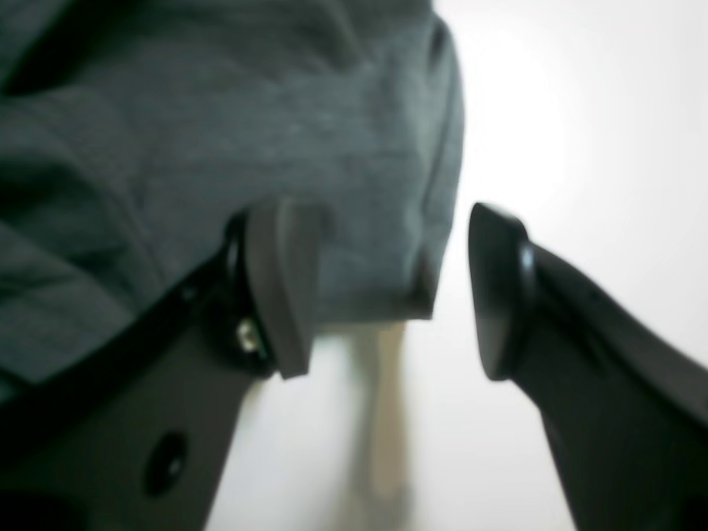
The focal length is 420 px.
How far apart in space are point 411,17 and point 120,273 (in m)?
0.11

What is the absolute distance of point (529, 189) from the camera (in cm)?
14.8

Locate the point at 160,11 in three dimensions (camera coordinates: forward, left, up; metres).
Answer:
(0.126, 0.055, 0.073)

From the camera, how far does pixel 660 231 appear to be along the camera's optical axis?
0.499 ft

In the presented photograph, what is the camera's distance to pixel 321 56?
0.13m

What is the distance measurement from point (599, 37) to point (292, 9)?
114 mm

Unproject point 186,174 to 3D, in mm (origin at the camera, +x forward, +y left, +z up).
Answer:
(126, 47, 26)

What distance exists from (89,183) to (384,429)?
0.377 feet

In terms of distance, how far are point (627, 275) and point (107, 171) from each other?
0.17m

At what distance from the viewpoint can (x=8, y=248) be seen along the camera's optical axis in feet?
0.40

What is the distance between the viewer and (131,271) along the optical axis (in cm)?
12.5

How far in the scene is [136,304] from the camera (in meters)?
0.12

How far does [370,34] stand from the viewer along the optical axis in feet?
0.42

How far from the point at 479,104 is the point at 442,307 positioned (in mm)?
73

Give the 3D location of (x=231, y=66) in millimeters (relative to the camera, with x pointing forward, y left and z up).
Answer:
(127, 35, 58)

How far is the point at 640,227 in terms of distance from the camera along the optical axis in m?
0.15

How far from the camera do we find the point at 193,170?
4.95 inches

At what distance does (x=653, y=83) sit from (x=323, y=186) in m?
0.14
